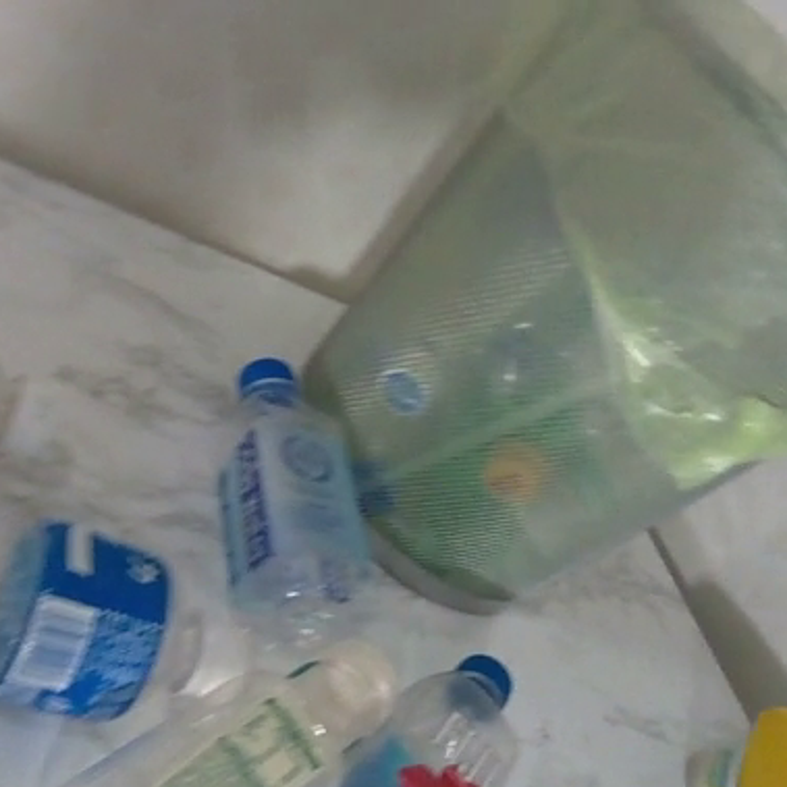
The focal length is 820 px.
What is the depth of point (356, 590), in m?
0.36
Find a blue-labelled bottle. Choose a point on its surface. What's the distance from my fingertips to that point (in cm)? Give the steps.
Where the fingertips would meet: at (331, 748), depth ≈ 9.5 cm
Blue-labelled bottle: at (295, 538), depth ≈ 35.4 cm
Forward = object depth - fingertip depth = 35.4 - 9.5 = 25.9 cm
Right of the fingertips ≈ -1.3 cm
Down from the fingertips ≈ -1.1 cm
Total distance = √(forward² + right² + down²) = √(25.9² + (-1.3)² + (-1.1)²) = 26.0 cm
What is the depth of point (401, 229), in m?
0.61
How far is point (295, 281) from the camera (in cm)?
62.7
